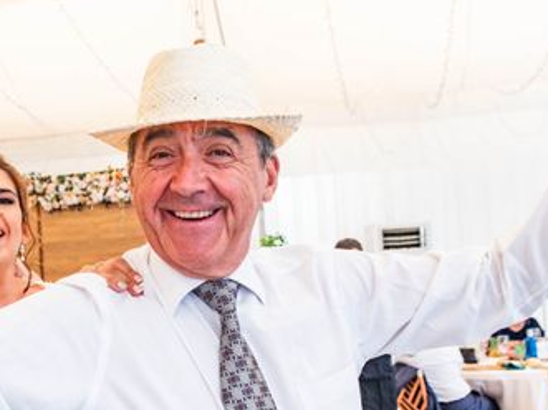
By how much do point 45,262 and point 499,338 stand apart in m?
4.88

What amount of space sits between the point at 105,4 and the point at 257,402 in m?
5.68

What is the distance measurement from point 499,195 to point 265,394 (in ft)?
31.2

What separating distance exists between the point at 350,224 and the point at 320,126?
1602 mm

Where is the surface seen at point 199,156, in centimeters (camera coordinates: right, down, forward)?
(-13, -8, 135)

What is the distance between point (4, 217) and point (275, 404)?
1.19 metres

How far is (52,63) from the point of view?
7.41 m

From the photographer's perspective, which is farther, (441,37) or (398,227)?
(398,227)

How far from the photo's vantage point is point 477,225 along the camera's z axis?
10354 mm

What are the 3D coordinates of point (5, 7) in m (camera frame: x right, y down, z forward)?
(-2.10, -1.55, 6.28)

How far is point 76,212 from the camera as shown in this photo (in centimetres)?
914

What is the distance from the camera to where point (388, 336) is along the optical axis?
1474mm

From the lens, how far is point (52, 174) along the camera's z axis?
9.59 meters

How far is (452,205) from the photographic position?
34.2 ft

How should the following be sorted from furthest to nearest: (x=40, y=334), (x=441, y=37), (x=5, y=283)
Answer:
(x=441, y=37), (x=5, y=283), (x=40, y=334)

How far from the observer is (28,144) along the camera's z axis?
9497 millimetres

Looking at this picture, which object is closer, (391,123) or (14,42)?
(14,42)

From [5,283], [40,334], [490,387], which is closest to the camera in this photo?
[40,334]

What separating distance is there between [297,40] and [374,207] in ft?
12.4

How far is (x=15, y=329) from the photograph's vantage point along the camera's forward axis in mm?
1105

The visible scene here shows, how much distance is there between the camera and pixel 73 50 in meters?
7.16

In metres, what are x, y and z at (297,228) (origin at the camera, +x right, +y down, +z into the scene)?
(0.29, 0.32, 10.52)

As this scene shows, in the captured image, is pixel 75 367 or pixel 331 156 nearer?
pixel 75 367
